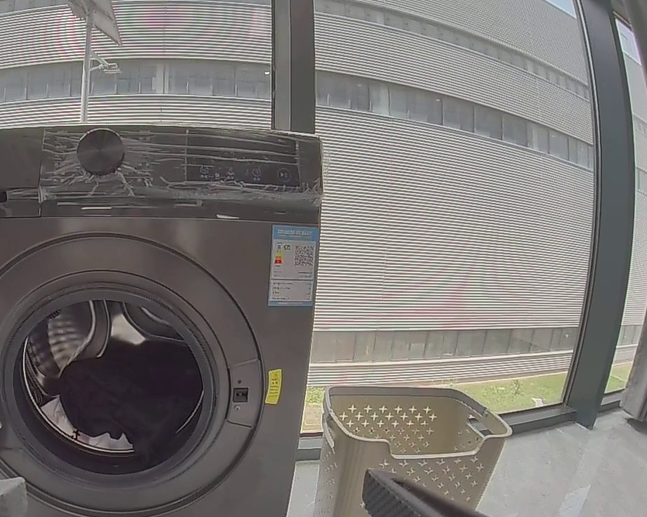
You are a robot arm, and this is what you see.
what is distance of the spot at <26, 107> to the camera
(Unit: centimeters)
78.9 centimeters
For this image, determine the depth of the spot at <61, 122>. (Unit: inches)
32.8 inches
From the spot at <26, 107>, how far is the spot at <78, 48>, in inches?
9.4 inches
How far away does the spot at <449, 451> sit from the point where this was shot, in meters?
0.902 meters
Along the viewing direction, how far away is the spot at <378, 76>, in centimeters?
112.4 centimeters
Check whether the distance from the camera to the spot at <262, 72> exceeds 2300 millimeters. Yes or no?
No
